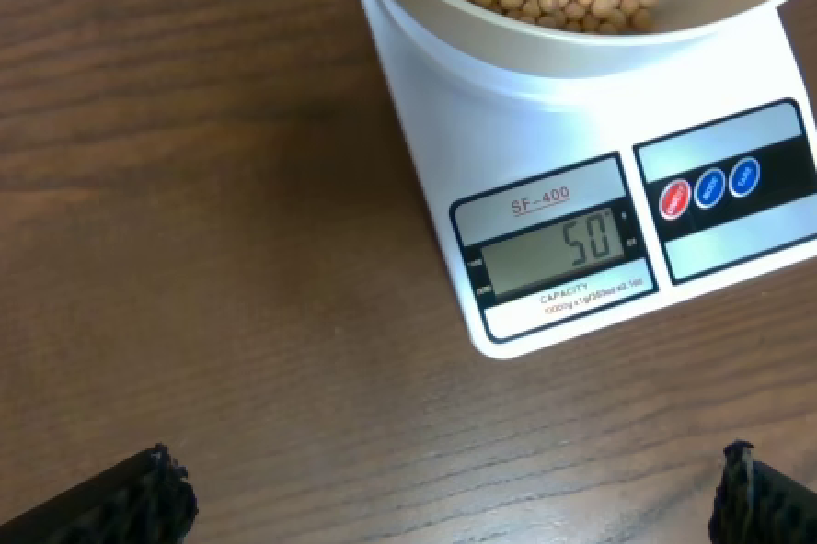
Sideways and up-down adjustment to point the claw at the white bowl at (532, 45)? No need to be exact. 20 millimeters right; 60 millimeters up
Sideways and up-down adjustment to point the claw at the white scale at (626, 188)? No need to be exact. 64 millimeters right; 5 millimeters up
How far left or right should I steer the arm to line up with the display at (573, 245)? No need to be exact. 44 millimeters right
